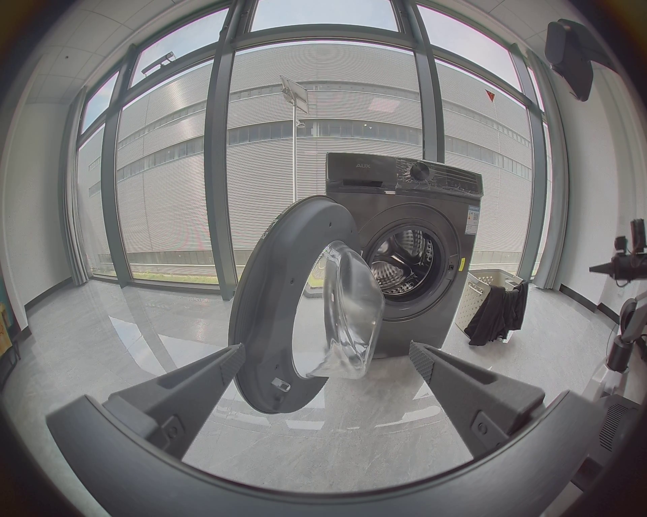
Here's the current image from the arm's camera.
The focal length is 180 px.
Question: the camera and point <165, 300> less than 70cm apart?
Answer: no

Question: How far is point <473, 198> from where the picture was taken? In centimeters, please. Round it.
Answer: ~50cm

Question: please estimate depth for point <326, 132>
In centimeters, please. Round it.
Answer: ~100cm

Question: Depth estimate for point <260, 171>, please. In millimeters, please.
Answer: ~1096mm

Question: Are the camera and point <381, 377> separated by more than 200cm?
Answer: no

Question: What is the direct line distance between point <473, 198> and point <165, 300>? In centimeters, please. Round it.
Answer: ~207cm

